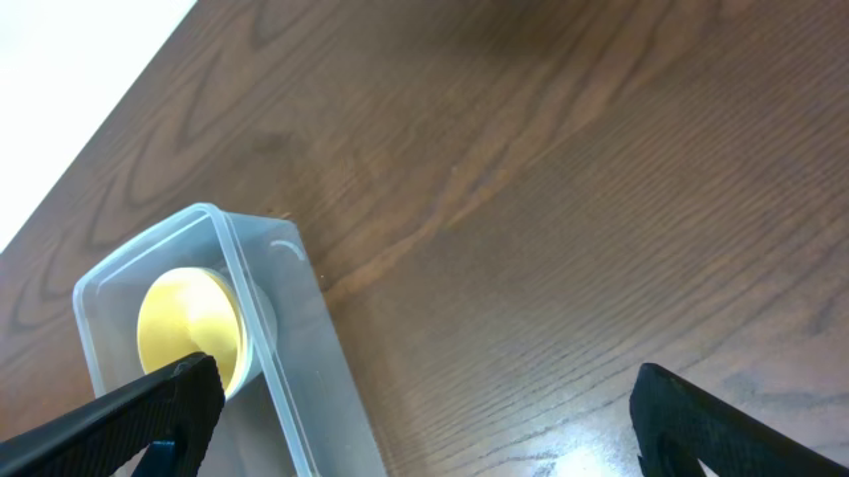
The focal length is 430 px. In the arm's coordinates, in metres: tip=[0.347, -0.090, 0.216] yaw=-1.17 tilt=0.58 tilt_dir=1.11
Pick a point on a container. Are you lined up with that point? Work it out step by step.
Container: pixel (293, 431)
Spot straight below the gripper: (549, 287)
Error right in the image ≈ -0.144 m
Error up in the image ≈ -0.088 m
Image right, in the arm's axes = (cos(yaw), sin(yaw)) = (cos(-1.17), sin(-1.17)) = (0.390, -0.921)
Image up, in the arm's axes = (-sin(yaw), cos(yaw)) = (0.921, 0.390)
Move = error right × image right + error up × image up = -0.144 × (0.390, -0.921) + (-0.088) × (0.921, 0.390) = (-0.137, 0.098) m
New position = tip + move = (0.347, -0.090) + (-0.137, 0.098) = (0.210, 0.008) m
Length of the move = √((-0.137)² + 0.098²) = 0.168 m
Lined up (within 0.02 m)? 0.168 ≥ 0.02, so no
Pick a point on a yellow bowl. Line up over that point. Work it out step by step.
Yellow bowl: pixel (190, 317)
Spot straight below the gripper: (549, 287)
Error right in the image ≈ -0.283 m
Error up in the image ≈ -0.033 m
Image right, in the arm's axes = (cos(yaw), sin(yaw)) = (cos(-1.17), sin(-1.17)) = (0.390, -0.921)
Image up, in the arm's axes = (-sin(yaw), cos(yaw)) = (0.921, 0.390)
Move = error right × image right + error up × image up = -0.283 × (0.390, -0.921) + (-0.033) × (0.921, 0.390) = (-0.141, 0.248) m
New position = tip + move = (0.347, -0.090) + (-0.141, 0.248) = (0.206, 0.158) m
Length of the move = √((-0.141)² + 0.248²) = 0.285 m
Lined up before moving (within 0.02 m)? 0.285 ≥ 0.02, so no
